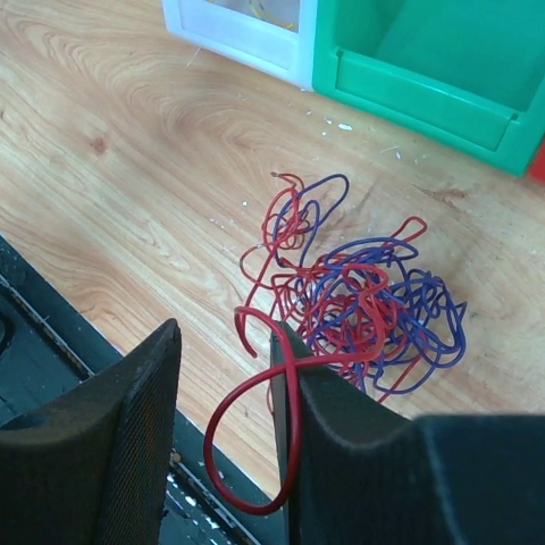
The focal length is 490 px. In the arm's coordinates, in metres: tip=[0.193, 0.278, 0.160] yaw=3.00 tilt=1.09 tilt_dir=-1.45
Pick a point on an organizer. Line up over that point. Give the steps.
Organizer: pixel (460, 67)
Where the gripper would land: (342, 341)
Offset right in the picture ≈ 0.069 m
Offset up in the picture ≈ 0.149 m
Picture right, in the arm's axes = (cos(yaw), sin(yaw)) = (cos(3.00), sin(3.00)) = (-0.990, 0.141)
Picture up, in the arm's axes = (-sin(yaw), cos(yaw)) = (-0.141, -0.990)
Move = offset right × picture right + offset up × picture up = 0.069 × (-0.990, 0.141) + 0.149 × (-0.141, -0.990) = (-0.089, -0.138) m
Target = tip + move = (0.193, 0.278) + (-0.089, -0.138) = (0.104, 0.140) m
Distance to move = √((-0.089)² + (-0.138)²) = 0.164 m
Lined up to begin with (within 0.02 m)? 0.164 ≥ 0.02, so no
